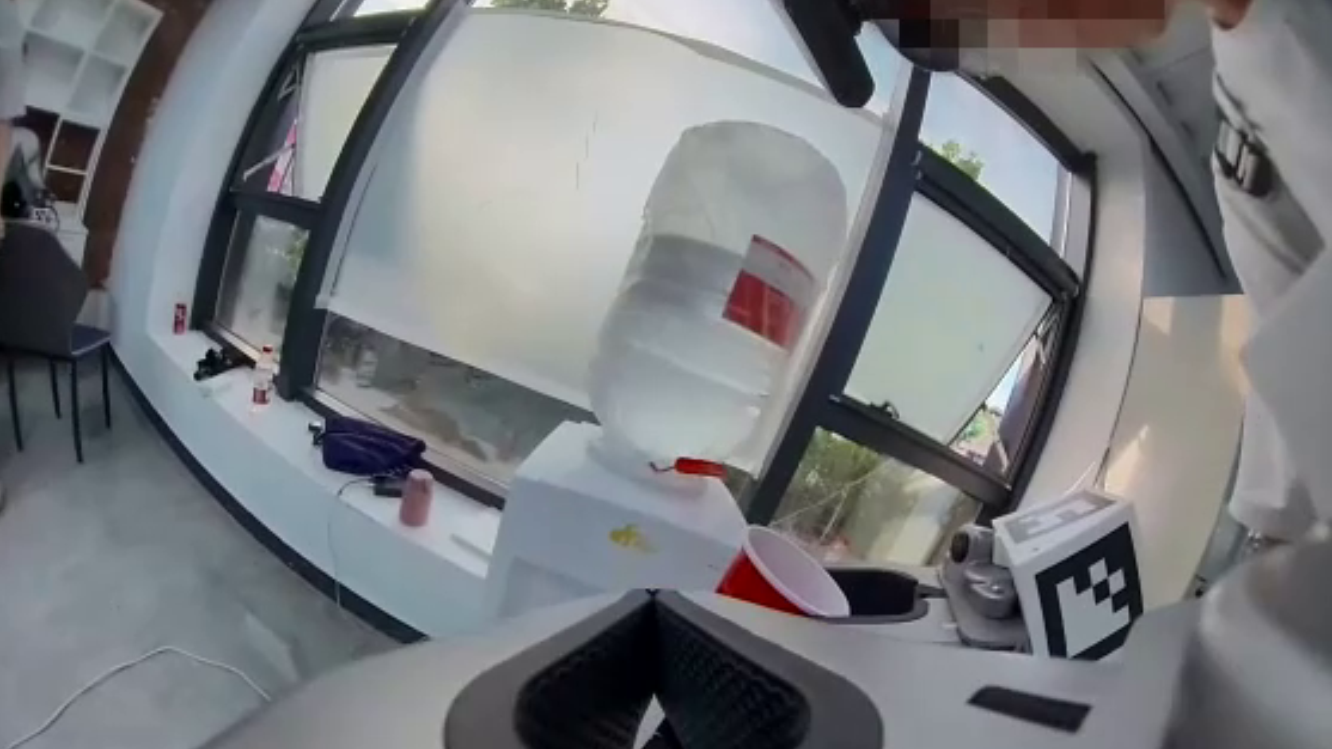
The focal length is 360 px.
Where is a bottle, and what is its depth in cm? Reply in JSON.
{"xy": [747, 214], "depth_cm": 35.5}
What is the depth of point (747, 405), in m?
0.413
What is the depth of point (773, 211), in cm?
35.8
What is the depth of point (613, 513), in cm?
36.8
